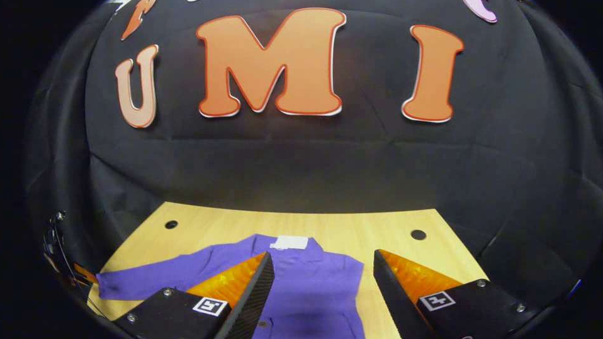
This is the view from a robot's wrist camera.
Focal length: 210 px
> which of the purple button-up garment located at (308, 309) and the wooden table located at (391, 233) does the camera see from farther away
wooden table
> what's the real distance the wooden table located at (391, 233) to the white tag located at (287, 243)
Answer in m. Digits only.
0.313
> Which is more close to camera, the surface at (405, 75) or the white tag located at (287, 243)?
surface at (405, 75)
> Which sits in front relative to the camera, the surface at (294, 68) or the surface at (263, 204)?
surface at (294, 68)
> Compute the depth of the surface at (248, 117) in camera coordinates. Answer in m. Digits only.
0.461
